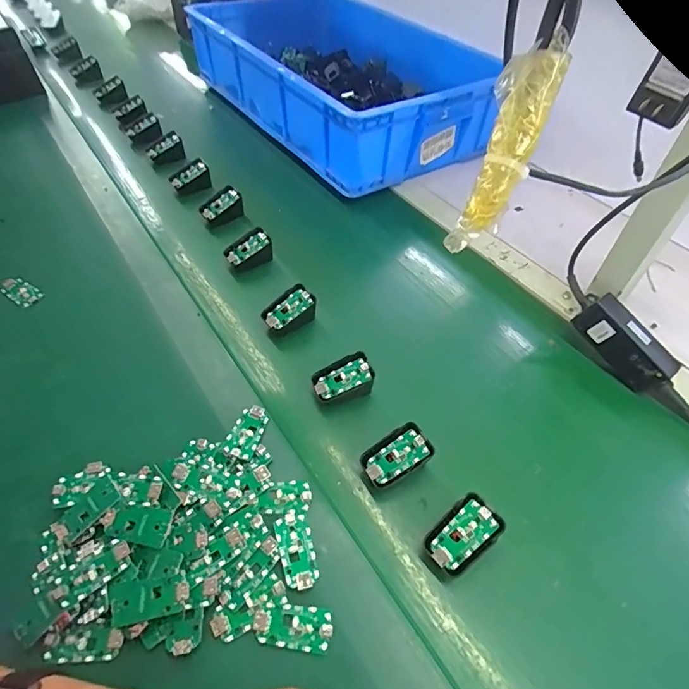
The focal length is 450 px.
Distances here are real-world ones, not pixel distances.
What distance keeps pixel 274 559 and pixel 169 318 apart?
0.360 m

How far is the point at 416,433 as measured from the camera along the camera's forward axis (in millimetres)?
456

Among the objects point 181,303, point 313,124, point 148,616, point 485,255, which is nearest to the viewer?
point 148,616

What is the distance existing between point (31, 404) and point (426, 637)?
1.885ft

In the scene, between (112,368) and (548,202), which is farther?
(548,202)

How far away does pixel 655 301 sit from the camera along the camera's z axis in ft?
2.051

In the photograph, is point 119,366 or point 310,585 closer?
point 310,585

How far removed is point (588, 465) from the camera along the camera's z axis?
490 mm

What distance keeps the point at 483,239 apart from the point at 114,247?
0.611 meters

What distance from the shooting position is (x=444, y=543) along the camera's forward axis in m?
0.403

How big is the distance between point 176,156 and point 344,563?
31.27 inches

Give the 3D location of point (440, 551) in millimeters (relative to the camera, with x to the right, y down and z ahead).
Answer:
(86, 184, 399)

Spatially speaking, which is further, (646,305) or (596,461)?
(646,305)

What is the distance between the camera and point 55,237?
79.0cm

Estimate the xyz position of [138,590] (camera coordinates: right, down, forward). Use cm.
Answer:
(-17.3, 20.6, 37.7)

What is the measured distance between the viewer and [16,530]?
1.402ft

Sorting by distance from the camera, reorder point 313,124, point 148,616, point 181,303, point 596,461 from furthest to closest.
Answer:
1. point 313,124
2. point 181,303
3. point 596,461
4. point 148,616

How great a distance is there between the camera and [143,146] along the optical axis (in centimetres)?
87.8

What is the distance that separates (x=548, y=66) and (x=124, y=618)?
0.458m

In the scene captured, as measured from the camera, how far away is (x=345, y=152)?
734 mm

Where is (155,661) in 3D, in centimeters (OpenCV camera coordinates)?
(-15.2, 25.4, 35.9)

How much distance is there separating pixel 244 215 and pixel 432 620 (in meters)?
0.626

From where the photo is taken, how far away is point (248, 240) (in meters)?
0.657
